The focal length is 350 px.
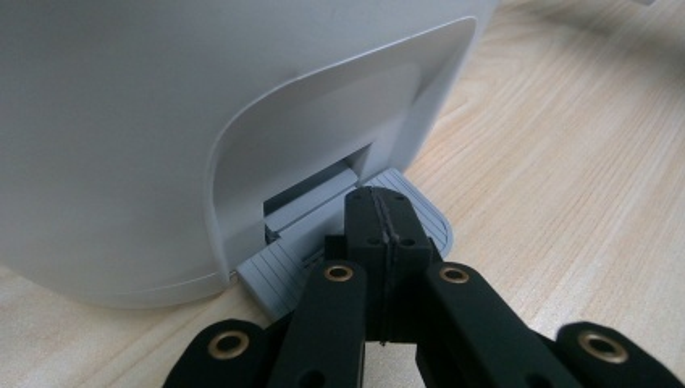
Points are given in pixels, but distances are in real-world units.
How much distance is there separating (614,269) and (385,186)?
0.098 m

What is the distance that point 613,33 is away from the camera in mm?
270

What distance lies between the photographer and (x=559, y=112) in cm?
19.5

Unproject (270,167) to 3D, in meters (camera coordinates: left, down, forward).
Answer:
(0.016, -0.006, 0.078)

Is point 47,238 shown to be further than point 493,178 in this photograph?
No

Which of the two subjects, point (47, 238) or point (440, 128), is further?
point (440, 128)

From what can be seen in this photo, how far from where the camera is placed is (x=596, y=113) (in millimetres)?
199

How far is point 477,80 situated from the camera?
202 millimetres

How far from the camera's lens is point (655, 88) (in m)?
0.227

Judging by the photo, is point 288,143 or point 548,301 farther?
point 548,301

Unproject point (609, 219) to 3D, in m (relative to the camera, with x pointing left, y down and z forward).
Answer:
(-0.116, 0.011, 0.151)

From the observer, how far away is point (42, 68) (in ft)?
0.122

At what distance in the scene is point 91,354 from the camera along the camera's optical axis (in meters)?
0.094

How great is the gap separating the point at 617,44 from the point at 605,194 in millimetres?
170

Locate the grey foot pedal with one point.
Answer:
(420, 215)

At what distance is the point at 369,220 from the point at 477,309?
34 millimetres

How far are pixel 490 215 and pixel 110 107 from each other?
0.135m

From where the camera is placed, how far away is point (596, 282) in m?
0.130
